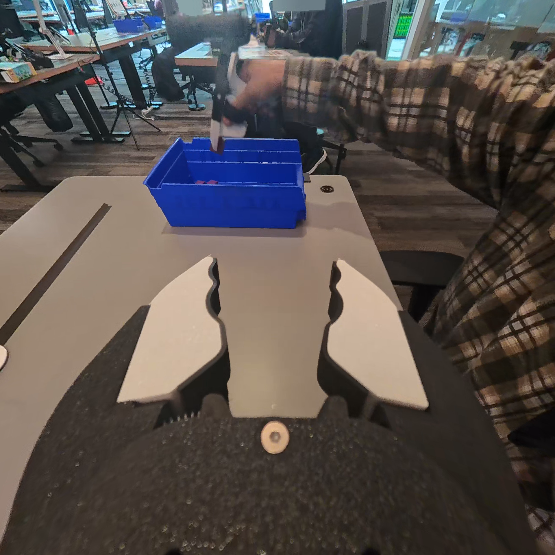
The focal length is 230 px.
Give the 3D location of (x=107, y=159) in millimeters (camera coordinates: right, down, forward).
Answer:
(-1714, -1190, 2346)

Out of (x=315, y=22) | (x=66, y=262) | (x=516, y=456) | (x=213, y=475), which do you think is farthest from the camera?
(x=315, y=22)

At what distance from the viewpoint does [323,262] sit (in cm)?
42.9

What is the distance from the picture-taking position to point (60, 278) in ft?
1.31

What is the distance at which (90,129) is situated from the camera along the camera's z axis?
249.6 cm

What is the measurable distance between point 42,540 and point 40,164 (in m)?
3.31

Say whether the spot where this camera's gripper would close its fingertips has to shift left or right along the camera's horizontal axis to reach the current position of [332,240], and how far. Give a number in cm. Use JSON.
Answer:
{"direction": "right", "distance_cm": 11.2}

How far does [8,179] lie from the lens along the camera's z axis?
6.777 feet

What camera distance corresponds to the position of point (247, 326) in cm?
34.3

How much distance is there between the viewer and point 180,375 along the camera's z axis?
6.5 centimetres

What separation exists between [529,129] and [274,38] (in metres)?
1.84

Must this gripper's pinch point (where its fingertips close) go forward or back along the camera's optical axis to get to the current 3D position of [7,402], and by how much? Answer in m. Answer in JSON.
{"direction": "forward", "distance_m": 0.134}

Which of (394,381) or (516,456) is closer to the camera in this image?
(394,381)

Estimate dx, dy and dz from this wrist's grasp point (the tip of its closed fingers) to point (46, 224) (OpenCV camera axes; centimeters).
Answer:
(-49.1, -10.4, 35.2)

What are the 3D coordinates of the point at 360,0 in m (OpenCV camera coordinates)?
(0.410, -1.372, 1.151)

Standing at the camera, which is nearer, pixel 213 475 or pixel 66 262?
pixel 213 475

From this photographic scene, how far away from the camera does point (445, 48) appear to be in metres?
2.68

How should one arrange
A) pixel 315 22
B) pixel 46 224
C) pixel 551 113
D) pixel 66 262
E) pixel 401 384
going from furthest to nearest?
pixel 315 22
pixel 46 224
pixel 66 262
pixel 551 113
pixel 401 384

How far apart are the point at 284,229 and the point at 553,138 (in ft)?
1.23

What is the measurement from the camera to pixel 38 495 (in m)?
0.04

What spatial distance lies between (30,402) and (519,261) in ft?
1.95

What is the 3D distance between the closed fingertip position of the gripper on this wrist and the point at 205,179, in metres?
0.55

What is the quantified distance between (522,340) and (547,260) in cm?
8.8

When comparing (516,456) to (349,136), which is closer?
(516,456)

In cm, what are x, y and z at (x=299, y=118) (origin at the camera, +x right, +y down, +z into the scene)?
(3.6, -26.3, 38.5)

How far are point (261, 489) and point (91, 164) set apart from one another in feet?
10.16

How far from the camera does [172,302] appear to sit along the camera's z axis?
0.299ft
